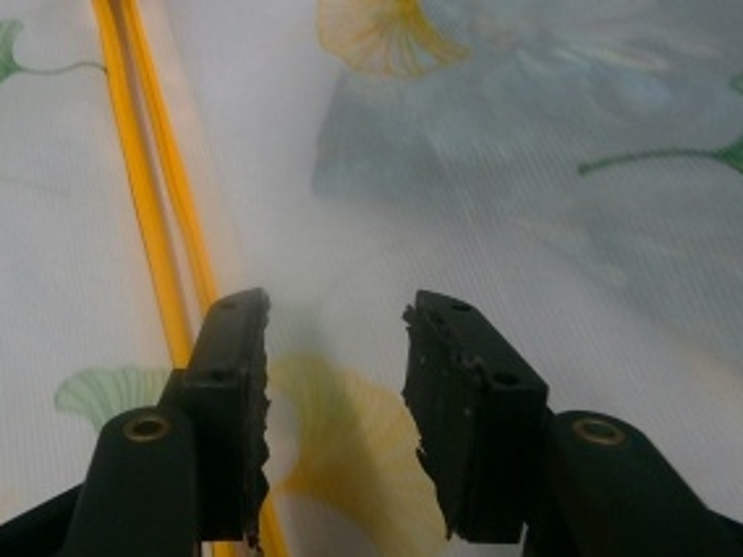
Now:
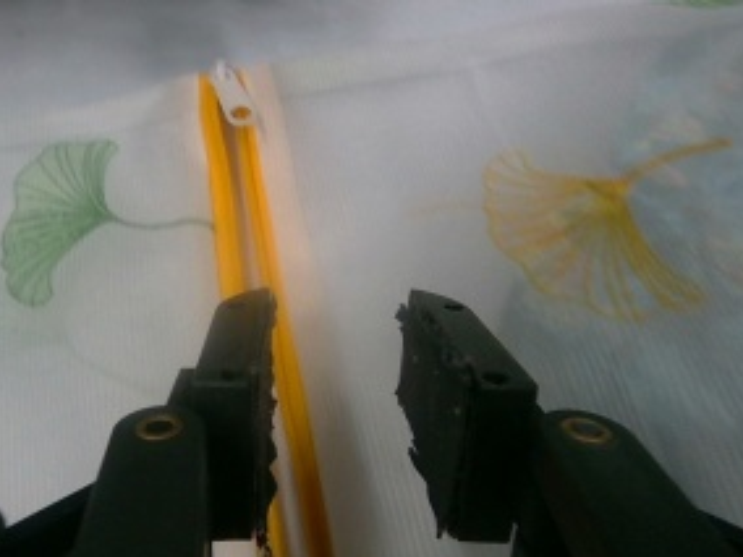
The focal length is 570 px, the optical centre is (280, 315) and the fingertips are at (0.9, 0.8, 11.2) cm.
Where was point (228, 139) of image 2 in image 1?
[113, 5]
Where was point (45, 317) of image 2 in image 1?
out of view
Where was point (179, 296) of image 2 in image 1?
[82, 119]
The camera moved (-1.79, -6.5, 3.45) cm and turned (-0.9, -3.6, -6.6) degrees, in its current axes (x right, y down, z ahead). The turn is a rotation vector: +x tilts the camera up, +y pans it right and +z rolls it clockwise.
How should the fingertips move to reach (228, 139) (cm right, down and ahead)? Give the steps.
In image 1: (113, 5)
Lens distortion: small
With the camera's turn undone = (113, 5) rotated by (0.9, 3.6, 6.6) degrees = (187, -17)
Parallax in y = -17 - 139 = -156 px
Pixels from centre = -17 - 315 = -332 px
Depth = (focal length * move down - pixels from centre * move ahead) / parallax = (570 * (-6.5) - (-332) * 3.45) / (-156) = (-3705 - (-1145.4)) / (-156) = -2559.6 / (-156) = 16.4 cm
Right of the camera = (x - centre x) * depth / focal length = (228 - 280) * 16.4 / 570 = -1.5 cm
Down from the camera = (y - centre y) * depth / focal length = (139 - 315) * 16.4 / 570 = -5.1 cm
Offset = (right, down, depth) - fingertips = (-1.5, -5.1, 16.4) - (0.9, 0.8, 11.2) = (-2.4, -5.9, 5.2) cm
Between the fingers? no
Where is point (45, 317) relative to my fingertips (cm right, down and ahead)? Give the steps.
In image 1: out of view, so can't triangulate
Estimated depth: about 14.4 cm
Right of the camera = (x - centre x) * depth / focal length = (45 - 280) * 14.4 / 570 = -5.9 cm
Down from the camera = (y - centre y) * depth / focal length = (317 - 315) * 14.4 / 570 = 0.1 cm
Offset = (right, down, depth) - fingertips = (-5.9, 0.1, 14.4) - (0.9, 0.8, 11.2) = (-6.8, -0.7, 3.2) cm
Between the fingers? no
